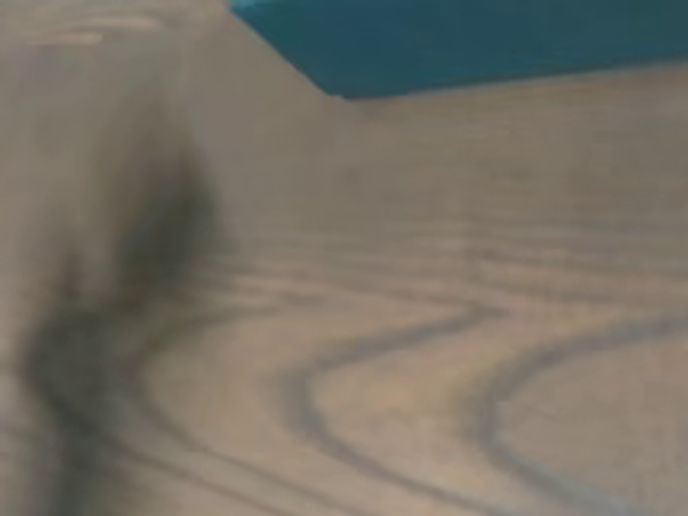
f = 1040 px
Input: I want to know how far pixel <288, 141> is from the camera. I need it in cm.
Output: 52.6
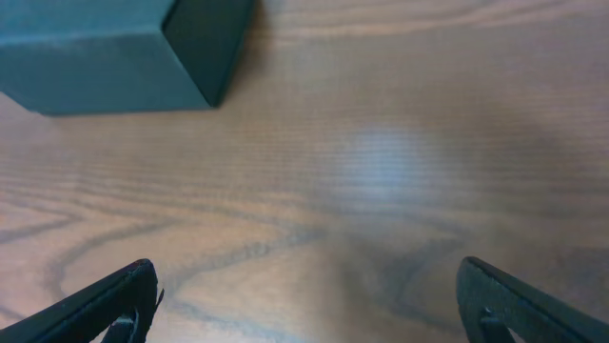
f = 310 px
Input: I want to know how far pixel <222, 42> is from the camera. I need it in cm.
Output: 27.2
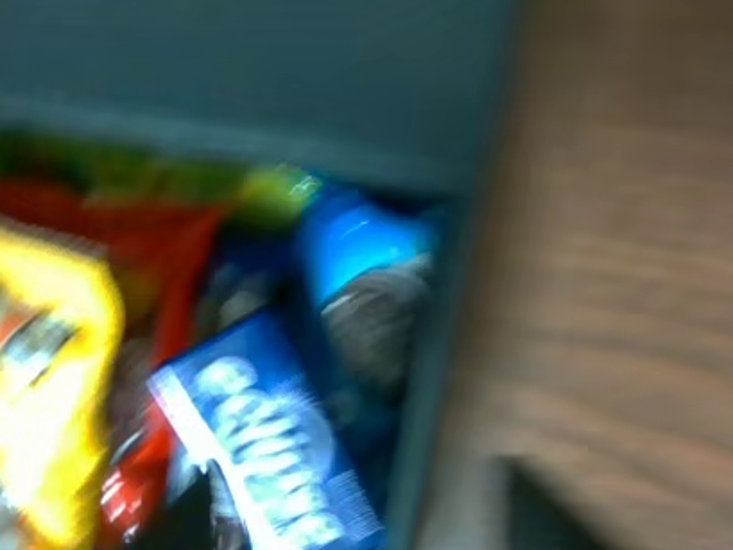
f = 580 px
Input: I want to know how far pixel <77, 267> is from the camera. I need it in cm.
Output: 14.6
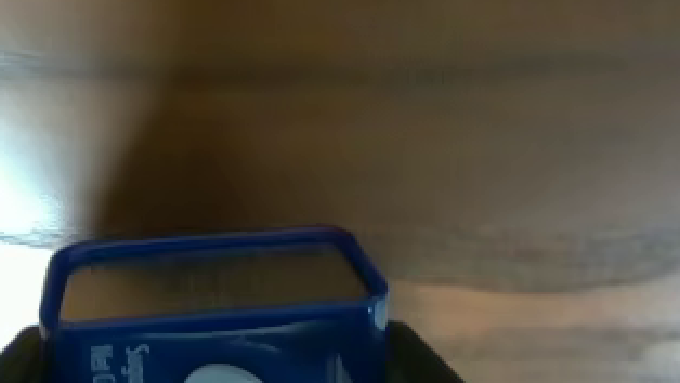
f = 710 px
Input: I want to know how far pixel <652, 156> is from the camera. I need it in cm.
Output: 11.6
